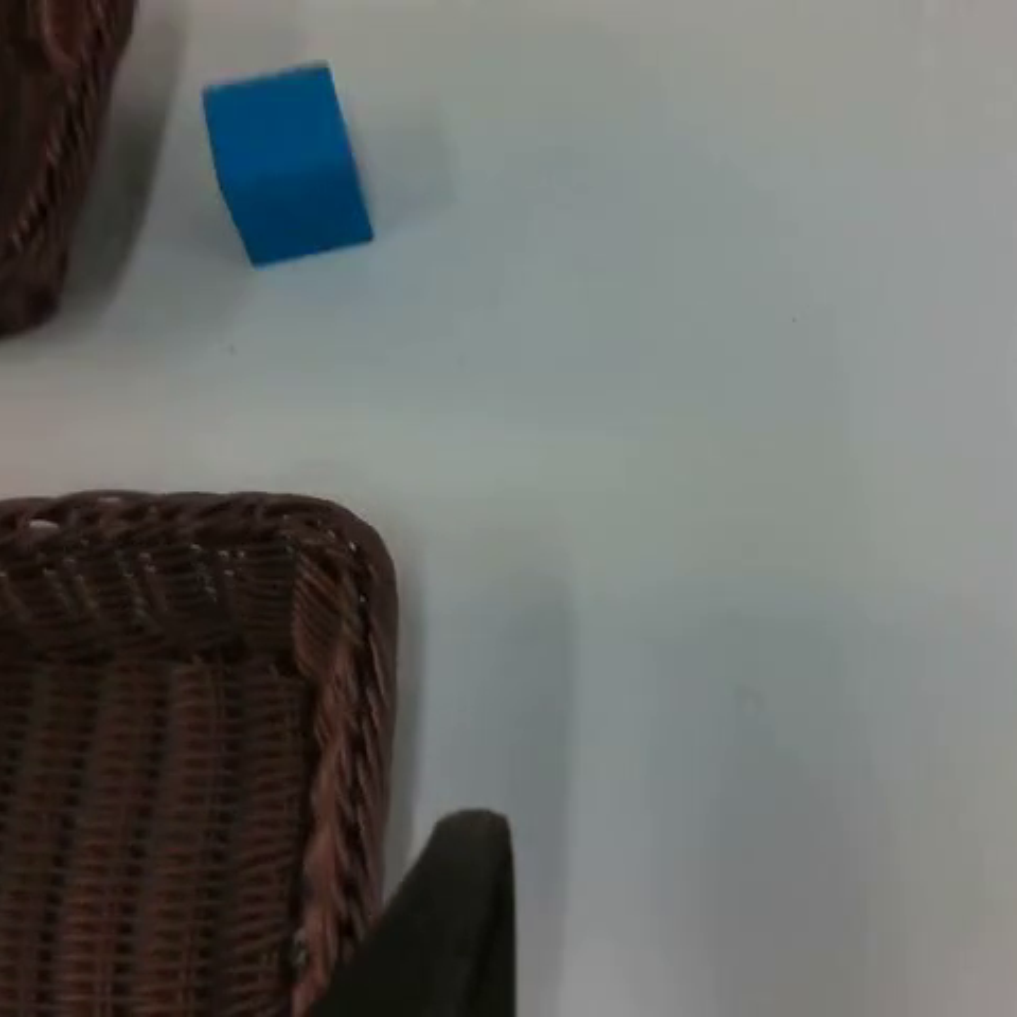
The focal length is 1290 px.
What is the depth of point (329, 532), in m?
0.38
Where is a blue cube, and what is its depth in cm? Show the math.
Pixel: (287, 174)
Endpoints: (218, 182), (349, 148)
Size in pixels = √((349 - 218)² + (182 - 148)²) = 135 px
Real size ≈ 4.9 cm
Distance from the camera = focal length · real size / size in pixels = 1290 · 4.9 / 135 = 46.8 cm
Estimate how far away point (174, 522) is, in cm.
38.6
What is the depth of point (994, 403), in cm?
46.7
